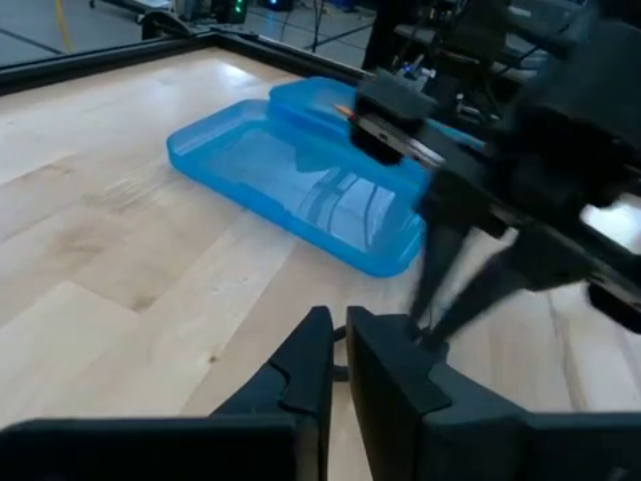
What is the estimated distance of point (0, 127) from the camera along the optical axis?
33.1 cm

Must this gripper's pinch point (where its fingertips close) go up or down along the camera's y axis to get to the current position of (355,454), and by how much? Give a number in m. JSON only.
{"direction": "down", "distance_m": 0.075}

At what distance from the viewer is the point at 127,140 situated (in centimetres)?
36.8

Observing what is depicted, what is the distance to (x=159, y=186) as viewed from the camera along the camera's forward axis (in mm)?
324

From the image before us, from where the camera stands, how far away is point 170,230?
0.931ft

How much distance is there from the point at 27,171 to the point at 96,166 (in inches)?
1.85

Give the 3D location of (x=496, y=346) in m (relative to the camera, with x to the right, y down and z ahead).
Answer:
(0.110, 0.067, 0.278)

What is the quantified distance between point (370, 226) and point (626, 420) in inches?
12.45

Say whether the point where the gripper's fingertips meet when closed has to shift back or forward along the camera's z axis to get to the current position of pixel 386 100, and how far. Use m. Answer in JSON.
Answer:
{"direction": "forward", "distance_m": 0.084}

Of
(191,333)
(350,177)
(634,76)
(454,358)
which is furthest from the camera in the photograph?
(350,177)

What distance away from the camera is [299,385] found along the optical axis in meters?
0.067

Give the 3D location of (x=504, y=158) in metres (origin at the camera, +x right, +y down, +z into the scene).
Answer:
(0.079, -0.035, 0.191)

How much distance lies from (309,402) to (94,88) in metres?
0.481

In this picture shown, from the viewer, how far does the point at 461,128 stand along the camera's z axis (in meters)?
0.647

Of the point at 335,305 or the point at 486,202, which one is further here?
the point at 335,305

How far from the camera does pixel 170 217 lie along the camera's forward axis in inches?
11.66

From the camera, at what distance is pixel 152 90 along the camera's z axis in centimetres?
47.7

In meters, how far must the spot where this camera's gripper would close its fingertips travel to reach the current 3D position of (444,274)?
0.105

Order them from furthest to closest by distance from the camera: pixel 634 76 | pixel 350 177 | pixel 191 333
1. pixel 350 177
2. pixel 191 333
3. pixel 634 76

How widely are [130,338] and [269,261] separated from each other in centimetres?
10.5

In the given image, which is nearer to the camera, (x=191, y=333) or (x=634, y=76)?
(x=634, y=76)

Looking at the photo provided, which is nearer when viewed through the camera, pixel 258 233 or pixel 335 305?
pixel 335 305

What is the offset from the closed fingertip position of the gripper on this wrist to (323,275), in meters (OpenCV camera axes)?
(-0.002, 0.003, 0.179)

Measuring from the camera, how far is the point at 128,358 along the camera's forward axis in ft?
0.652

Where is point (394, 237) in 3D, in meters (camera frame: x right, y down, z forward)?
(0.058, -0.002, 0.347)

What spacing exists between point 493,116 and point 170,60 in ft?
1.575

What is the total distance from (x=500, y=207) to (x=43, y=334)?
21.6 centimetres
